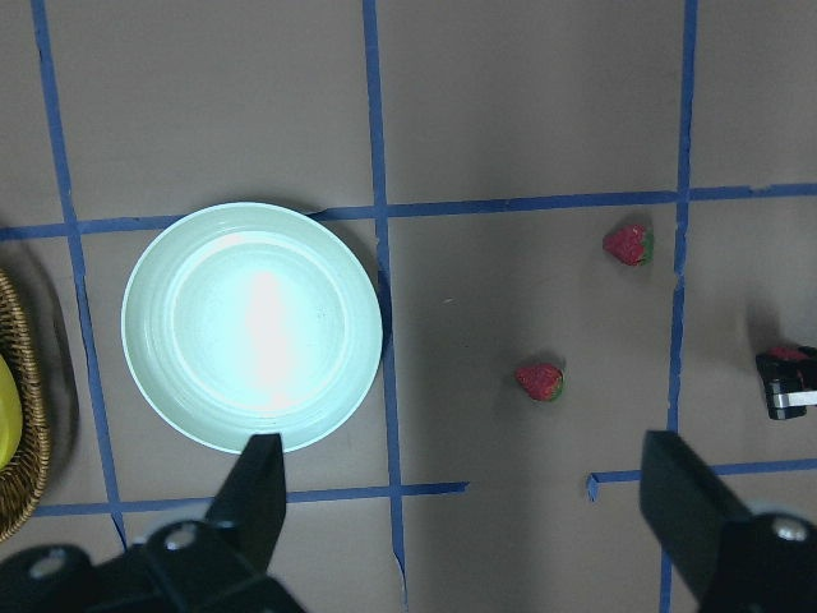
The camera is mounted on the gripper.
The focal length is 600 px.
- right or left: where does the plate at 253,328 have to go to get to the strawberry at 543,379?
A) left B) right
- B
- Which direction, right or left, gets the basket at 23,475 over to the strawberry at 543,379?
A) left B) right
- B
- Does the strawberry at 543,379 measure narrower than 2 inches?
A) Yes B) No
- A
